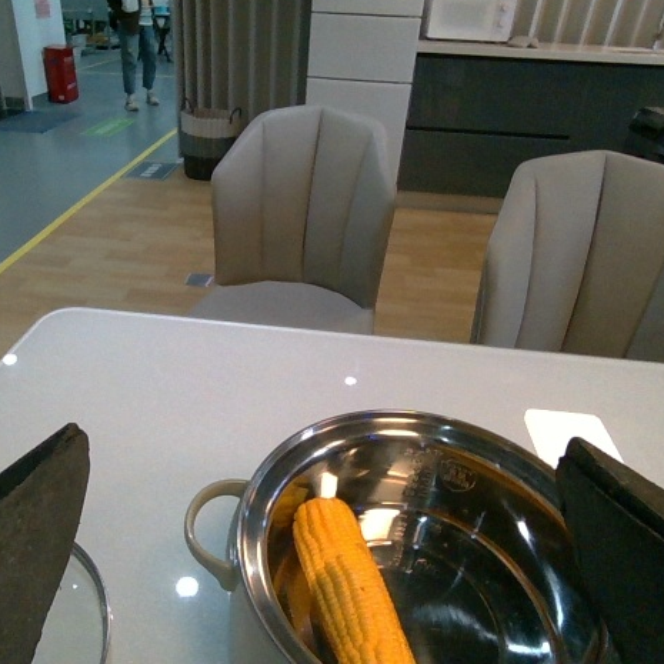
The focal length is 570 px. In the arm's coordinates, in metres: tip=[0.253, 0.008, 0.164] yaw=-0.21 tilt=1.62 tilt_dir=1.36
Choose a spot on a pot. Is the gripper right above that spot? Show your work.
Pot: at (242, 549)
Going straight down, the gripper lands: below the image
Gap right in the image ≈ -0.017 m
Gap up in the image ≈ 0.167 m
Image right, in the arm's axes = (cos(yaw), sin(yaw)) = (cos(-0.21), sin(-0.21)) = (0.978, -0.208)
Image up, in the arm's axes = (-sin(yaw), cos(yaw)) = (0.208, 0.978)
Move = gap right * image right + gap up * image up = -0.017 * (0.978, -0.208) + 0.167 * (0.208, 0.978) = (0.018, 0.167) m
New position = tip + move = (0.253, 0.008) + (0.018, 0.167) = (0.271, 0.175) m
Length of the move = sqrt(0.018^2 + 0.167^2) = 0.168 m
Lined up (within 0.02 m)? 0.168 >= 0.02, so no
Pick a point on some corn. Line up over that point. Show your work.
Corn: at (349, 584)
Going straight down, the gripper lands: below the image
Gap right in the image ≈ 0.050 m
Gap up in the image ≈ 0.163 m
Image right, in the arm's axes = (cos(yaw), sin(yaw)) = (cos(-0.21), sin(-0.21)) = (0.978, -0.208)
Image up, in the arm's axes = (-sin(yaw), cos(yaw)) = (0.208, 0.978)
Move = gap right * image right + gap up * image up = 0.050 * (0.978, -0.208) + 0.163 * (0.208, 0.978) = (0.083, 0.149) m
New position = tip + move = (0.253, 0.008) + (0.083, 0.149) = (0.336, 0.157) m
Length of the move = sqrt(0.083^2 + 0.149^2) = 0.171 m
Already lined up (within 0.02 m)? 0.171 >= 0.02, so no
